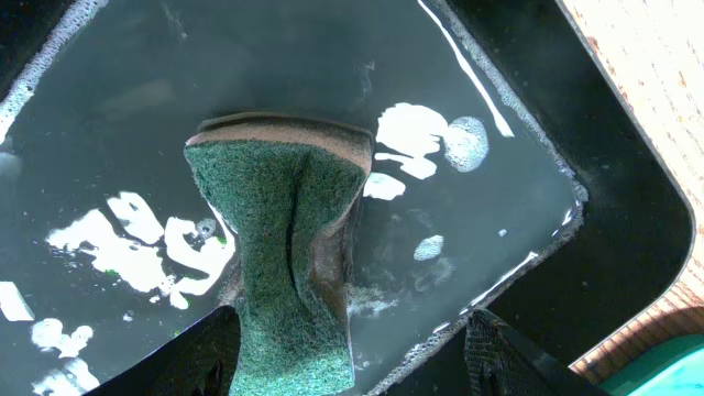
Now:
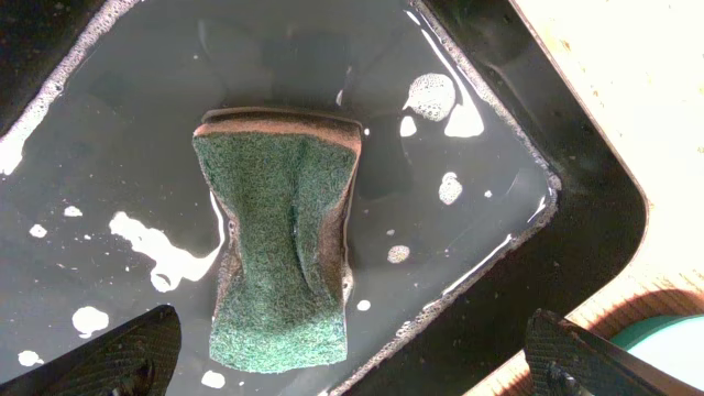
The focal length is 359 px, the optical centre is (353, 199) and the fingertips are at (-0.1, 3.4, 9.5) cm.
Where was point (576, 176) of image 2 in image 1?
[608, 187]
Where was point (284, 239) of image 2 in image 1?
[282, 259]
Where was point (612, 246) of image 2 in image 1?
[649, 265]
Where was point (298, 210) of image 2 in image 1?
[294, 227]
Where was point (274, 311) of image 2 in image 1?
[273, 340]
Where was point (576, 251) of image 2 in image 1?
[607, 269]
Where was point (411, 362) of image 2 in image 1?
[423, 389]
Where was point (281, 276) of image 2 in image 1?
[279, 300]
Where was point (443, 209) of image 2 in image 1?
[462, 222]
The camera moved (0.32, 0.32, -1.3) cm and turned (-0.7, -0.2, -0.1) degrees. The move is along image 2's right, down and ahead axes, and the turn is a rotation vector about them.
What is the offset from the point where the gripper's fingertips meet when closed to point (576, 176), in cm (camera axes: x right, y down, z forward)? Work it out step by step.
Same point in image 1: (608, 187)
Lens distortion: small
Corrected for the turn = (608, 187) rotated by (0.7, 0.2, 0.1) degrees = (610, 183)
Shift in x = 610 − 576 = 34 px
Pixels from centre = 610 − 353 = 257 px
Depth = (focal length × move right − pixels from centre × move ahead) / shift = (359 × 0.32 − 257 × (-1.3)) / 34 = (114.88 − (-334.1)) / 34 = 448.98 / 34 = 13.2 cm
Right of the camera = (x − centre x) × depth / focal length = (576 − 353) × 13.2 / 359 = 8.2 cm
Down from the camera = (y − centre y) × depth / focal length = (176 − 199) × 13.2 / 359 = -0.8 cm
Offset = (right, down, depth) − fingertips = (8.2, -0.8, 13.2) − (-0.1, 3.4, 9.5) = (8.3, -4.2, 3.7) cm
Between the fingers? no
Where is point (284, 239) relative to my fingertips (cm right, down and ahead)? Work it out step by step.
Same point in image 1: (282, 259)
Lens distortion: small
Corrected for the turn = (282, 259) rotated by (0.7, 0.2, 0.1) degrees = (283, 254)
Shift in y = 254 − 239 = 15 px
Pixels from centre = 254 − 199 = 55 px
Depth = (focal length × move down − pixels from centre × move ahead) / shift = (359 × 0.32 − 55 × (-1.3)) / 15 = (114.88 − (-71.5)) / 15 = 186.38 / 15 = 12.4 cm
Right of the camera = (x − centre x) × depth / focal length = (284 − 353) × 12.4 / 359 = -2.4 cm
Down from the camera = (y − centre y) × depth / focal length = (239 − 199) × 12.4 / 359 = 1.4 cm
Offset = (right, down, depth) − fingertips = (-2.4, 1.4, 12.4) − (-0.1, 3.4, 9.5) = (-2.3, -2.0, 2.9) cm
Between the fingers? no
